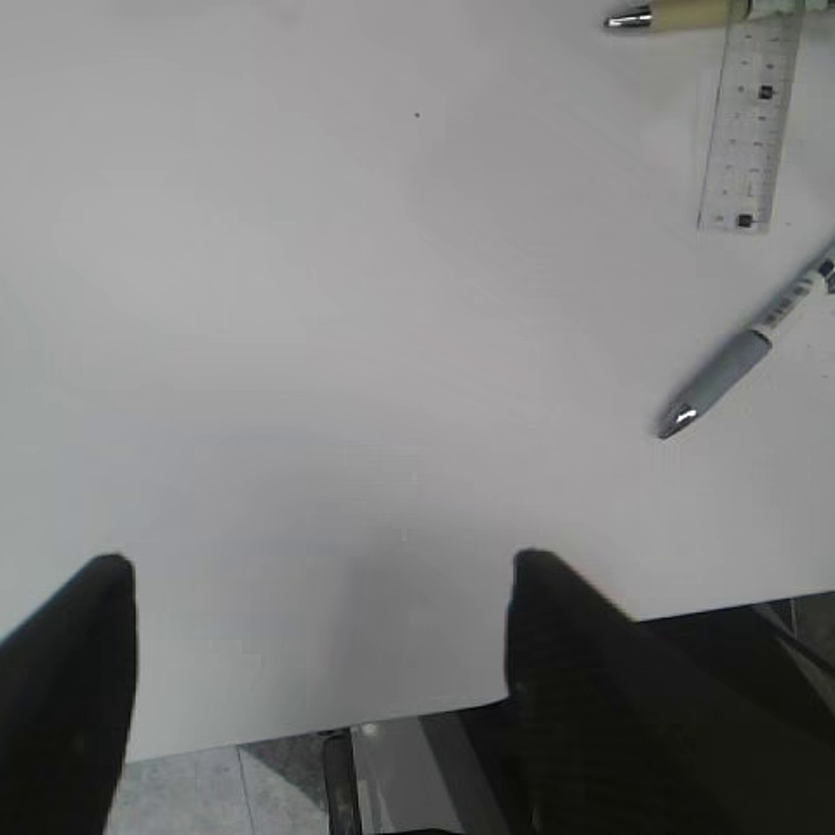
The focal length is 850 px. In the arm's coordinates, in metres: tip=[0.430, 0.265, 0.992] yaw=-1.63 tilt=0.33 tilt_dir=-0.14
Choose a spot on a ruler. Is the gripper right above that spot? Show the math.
Ruler: at (761, 53)
Spot straight below the gripper: (299, 448)
Error right in the picture ≈ 0.185 m
Error up in the picture ≈ 0.160 m
Picture right, in the arm's axes = (cos(yaw), sin(yaw)) = (cos(-1.63), sin(-1.63)) = (-0.059, -0.998)
Picture up, in the arm's axes = (-sin(yaw), cos(yaw)) = (0.998, -0.059)
Move = error right · picture right + error up · picture up = 0.185 · (-0.059, -0.998) + 0.160 · (0.998, -0.059) = (0.149, -0.194) m
New position = tip + move = (0.430, 0.265) + (0.149, -0.194) = (0.579, 0.071) m
Distance to move = √(0.149² + (-0.194)²) = 0.245 m
Lined up (within 0.02 m)? 0.245 ≥ 0.02, so no
